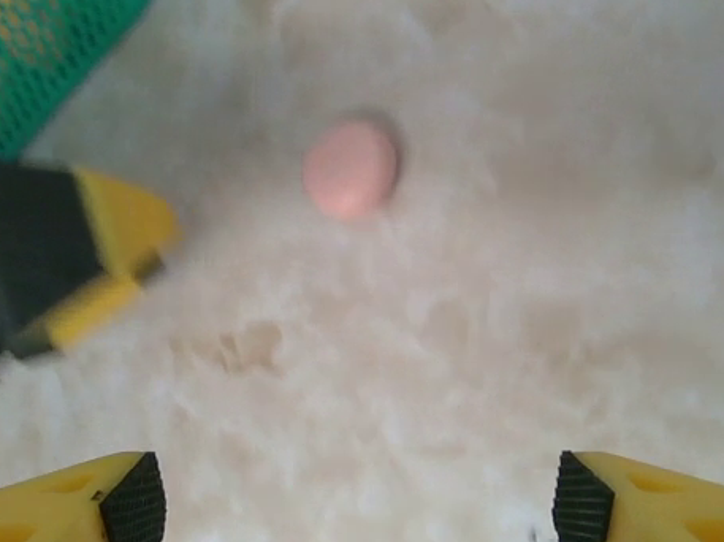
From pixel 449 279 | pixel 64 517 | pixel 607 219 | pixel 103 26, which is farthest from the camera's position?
pixel 103 26

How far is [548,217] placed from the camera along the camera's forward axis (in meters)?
0.262

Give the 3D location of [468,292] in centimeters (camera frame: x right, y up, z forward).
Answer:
(4.6, -0.9, 27.2)

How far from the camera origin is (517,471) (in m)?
0.247

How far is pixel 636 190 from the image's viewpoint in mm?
247

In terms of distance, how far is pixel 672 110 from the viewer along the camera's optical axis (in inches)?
9.70

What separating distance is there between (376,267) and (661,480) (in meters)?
0.221

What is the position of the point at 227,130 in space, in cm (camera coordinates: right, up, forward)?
(-7.9, 8.3, 36.3)

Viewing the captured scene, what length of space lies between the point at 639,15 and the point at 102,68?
0.353 meters

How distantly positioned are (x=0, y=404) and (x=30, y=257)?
0.292 metres

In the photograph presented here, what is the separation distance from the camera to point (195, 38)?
39.5 centimetres

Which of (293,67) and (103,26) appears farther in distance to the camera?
(103,26)

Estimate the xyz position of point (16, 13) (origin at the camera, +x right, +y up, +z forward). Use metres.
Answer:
(-0.208, 0.155, 0.364)

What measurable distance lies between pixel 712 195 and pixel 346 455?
0.185 meters

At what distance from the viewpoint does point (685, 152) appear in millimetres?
241

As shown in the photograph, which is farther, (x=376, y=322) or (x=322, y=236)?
(x=322, y=236)

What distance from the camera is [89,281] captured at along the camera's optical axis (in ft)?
0.613

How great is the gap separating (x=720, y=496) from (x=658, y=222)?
18.6 centimetres

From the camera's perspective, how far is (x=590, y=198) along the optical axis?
255mm

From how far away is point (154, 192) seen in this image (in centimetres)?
38.3

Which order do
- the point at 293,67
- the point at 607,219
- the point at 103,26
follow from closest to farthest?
the point at 607,219
the point at 293,67
the point at 103,26

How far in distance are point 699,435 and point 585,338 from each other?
0.051 meters

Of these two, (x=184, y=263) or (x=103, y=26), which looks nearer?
(x=184, y=263)
